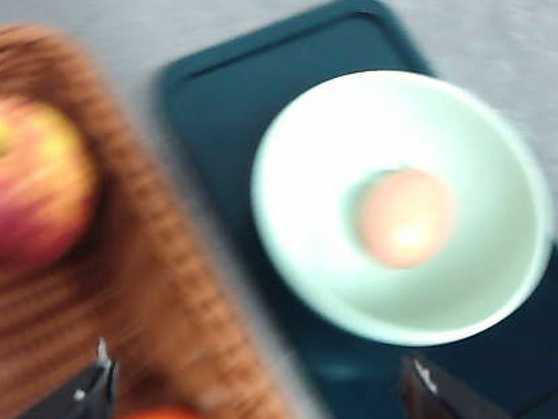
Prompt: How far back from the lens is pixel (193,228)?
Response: 32.6 cm.

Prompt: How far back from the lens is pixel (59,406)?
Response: 10.2 cm.

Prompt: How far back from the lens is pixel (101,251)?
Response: 30.2 cm.

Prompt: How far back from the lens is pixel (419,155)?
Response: 34.4 cm.

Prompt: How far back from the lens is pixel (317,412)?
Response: 29.9 cm.

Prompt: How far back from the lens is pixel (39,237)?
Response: 25.6 cm.

